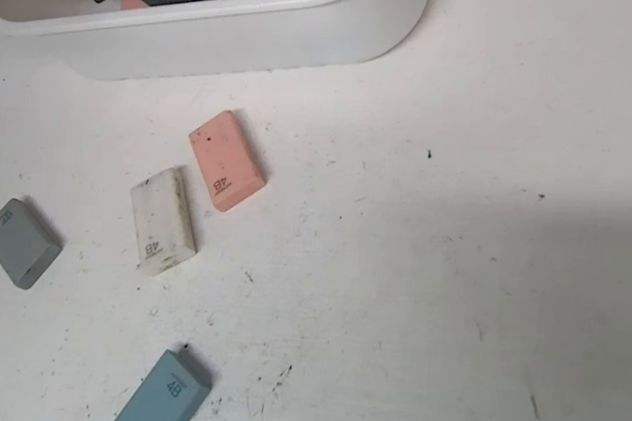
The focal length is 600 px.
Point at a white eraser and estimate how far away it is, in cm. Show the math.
Location: (158, 195)
Opposite edges: (150, 177), (169, 268)
Span in the image = √((169 - 150)² + (268 - 177)²) = 93 px
Actual span ≈ 4.6 cm
Distance from the camera = focal length · actual span / span in the image = 600 · 4.6 / 93 = 29.7 cm
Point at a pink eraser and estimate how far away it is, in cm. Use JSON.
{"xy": [229, 169], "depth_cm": 28.8}
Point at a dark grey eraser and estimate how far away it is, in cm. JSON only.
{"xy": [17, 235], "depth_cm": 31.0}
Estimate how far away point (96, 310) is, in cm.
28.6
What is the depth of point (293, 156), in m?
0.292
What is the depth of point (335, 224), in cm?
26.9
